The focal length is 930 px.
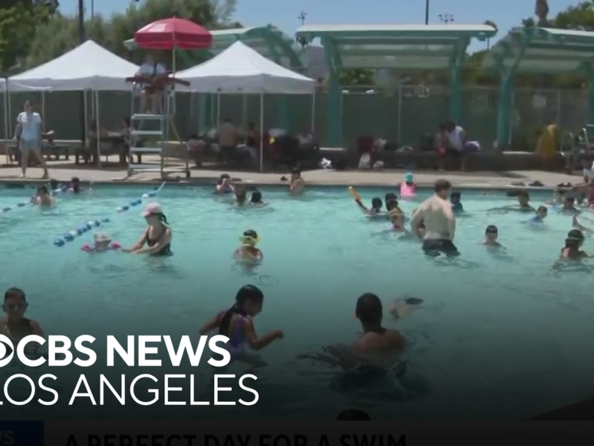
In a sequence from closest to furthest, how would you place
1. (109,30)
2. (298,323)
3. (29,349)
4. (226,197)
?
(29,349), (298,323), (226,197), (109,30)

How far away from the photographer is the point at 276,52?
1875 centimetres

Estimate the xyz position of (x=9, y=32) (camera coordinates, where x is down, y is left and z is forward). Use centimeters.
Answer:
(-534, 805, 2557)

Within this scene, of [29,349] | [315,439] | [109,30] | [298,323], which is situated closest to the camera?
[315,439]

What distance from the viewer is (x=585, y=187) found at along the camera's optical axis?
40.4 ft

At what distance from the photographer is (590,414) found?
3.81 metres

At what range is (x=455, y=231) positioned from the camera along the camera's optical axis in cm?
1025

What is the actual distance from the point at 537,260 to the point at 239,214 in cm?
426

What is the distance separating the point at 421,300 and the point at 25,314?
2.85m

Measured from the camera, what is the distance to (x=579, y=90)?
19448 millimetres

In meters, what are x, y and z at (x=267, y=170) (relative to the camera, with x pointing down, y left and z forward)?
(-0.94, 0.53, 16.54)

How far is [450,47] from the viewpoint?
60.0ft

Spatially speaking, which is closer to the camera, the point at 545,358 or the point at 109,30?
the point at 545,358

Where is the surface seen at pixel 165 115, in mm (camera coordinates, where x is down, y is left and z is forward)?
(-1772, 2154, 15125)

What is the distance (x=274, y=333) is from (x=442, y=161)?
12.0 meters

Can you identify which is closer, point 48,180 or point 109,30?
point 48,180

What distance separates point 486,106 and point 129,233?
1089 centimetres

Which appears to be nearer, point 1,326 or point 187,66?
point 1,326

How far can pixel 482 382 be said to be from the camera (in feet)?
15.7

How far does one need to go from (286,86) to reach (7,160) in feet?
20.3

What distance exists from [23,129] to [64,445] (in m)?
12.2

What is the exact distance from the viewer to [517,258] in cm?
919

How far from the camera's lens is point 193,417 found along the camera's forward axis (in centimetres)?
395
